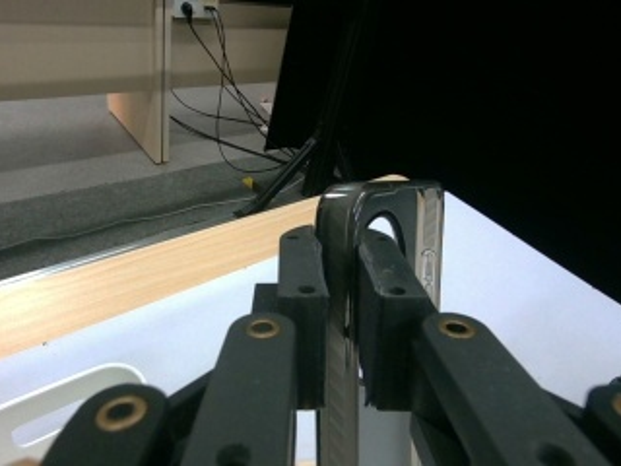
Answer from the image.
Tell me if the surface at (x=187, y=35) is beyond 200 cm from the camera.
no

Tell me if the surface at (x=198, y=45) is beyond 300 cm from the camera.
no

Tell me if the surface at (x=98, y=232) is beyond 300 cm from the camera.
no

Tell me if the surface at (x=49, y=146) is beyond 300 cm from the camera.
no

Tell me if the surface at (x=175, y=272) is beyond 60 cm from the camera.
no

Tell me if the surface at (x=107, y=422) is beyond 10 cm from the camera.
no

